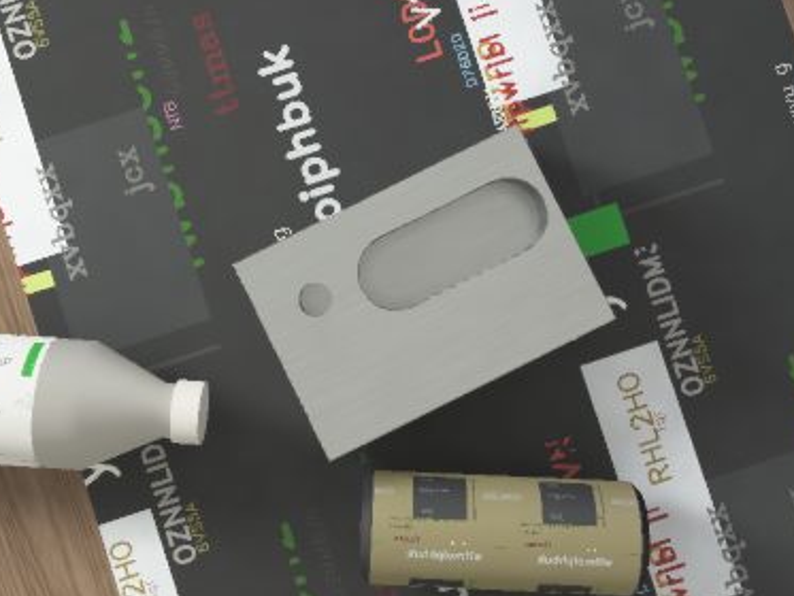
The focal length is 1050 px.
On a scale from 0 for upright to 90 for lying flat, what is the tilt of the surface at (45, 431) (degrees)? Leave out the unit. 72
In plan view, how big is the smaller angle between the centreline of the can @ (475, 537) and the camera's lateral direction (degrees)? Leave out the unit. 3
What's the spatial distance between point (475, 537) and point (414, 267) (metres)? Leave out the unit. 0.130
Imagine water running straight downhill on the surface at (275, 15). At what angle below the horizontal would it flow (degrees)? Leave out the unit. 0
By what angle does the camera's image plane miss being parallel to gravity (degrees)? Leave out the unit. 89
